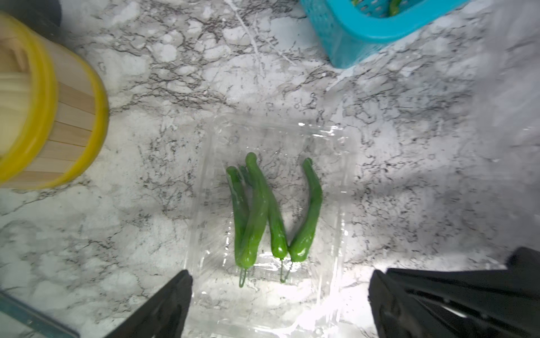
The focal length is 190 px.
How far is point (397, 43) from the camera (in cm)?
21.6
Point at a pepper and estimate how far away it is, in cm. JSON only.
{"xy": [257, 218], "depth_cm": 18.5}
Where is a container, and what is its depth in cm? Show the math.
Position in the image: (267, 309)
Edge pixels: (193, 221), (344, 238)
Apparent size = √((344 - 193)² + (238 - 221)²) = 152 px
Real size ≈ 17.2 cm
Depth = focal length · real size / apparent size = 190 · 17.2 / 152 = 21.5 cm
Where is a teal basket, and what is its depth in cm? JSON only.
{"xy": [357, 29], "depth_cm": 11.7}
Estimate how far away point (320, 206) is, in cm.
21.2
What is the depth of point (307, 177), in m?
0.212
